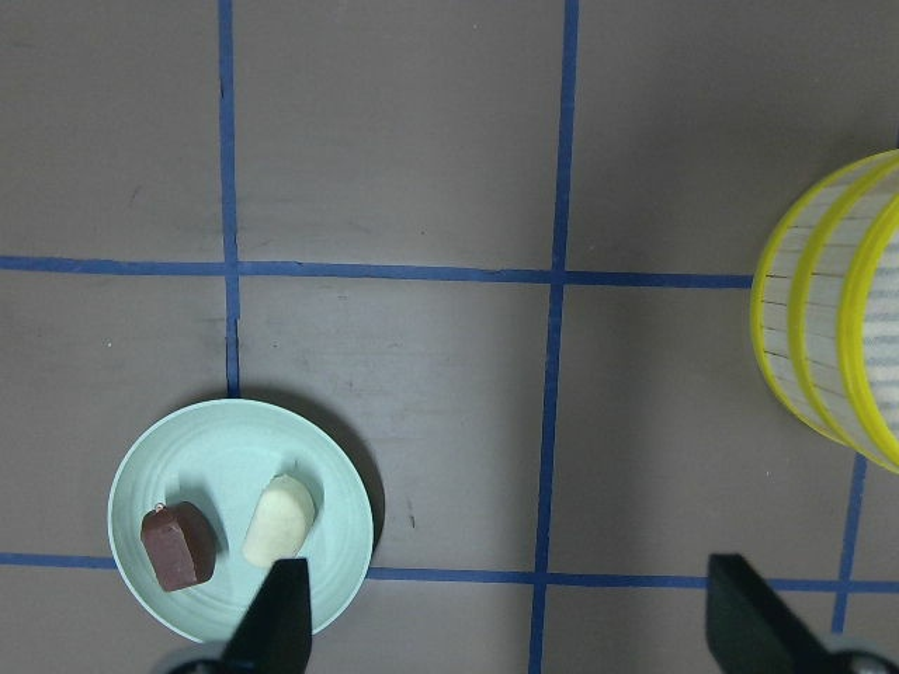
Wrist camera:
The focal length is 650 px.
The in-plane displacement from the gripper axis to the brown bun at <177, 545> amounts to 0.210m left and 0.122m down.
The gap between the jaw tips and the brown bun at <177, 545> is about 0.381m.
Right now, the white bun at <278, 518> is 0.343m from the gripper tips.
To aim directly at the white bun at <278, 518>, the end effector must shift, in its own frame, down.
